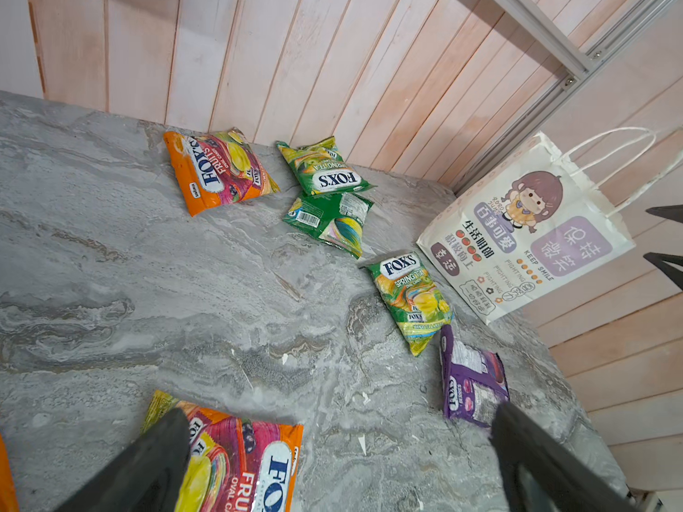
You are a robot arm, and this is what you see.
Tell me whether the teal packet seen at (329, 216) is left or right of the end effector.
Answer:
Left
How far should I advance the hand so its fingertips are level with the teal packet seen at (329, 216)? A rough figure will do.
Answer:
418 mm
